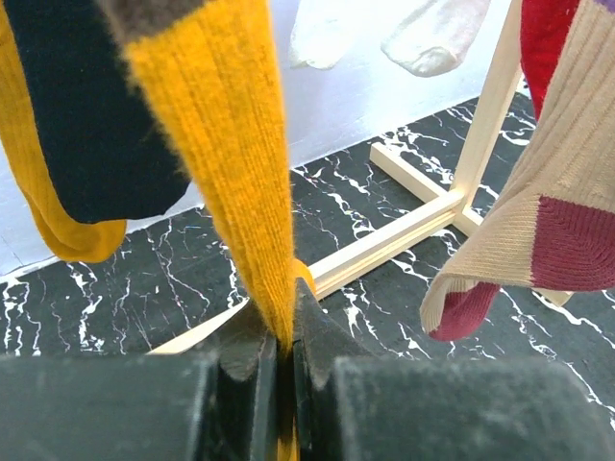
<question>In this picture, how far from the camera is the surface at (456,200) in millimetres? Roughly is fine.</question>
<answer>428 millimeters</answer>
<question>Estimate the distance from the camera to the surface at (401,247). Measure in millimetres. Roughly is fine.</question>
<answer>420 millimeters</answer>
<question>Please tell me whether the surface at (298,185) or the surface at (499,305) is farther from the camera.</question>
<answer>the surface at (298,185)</answer>
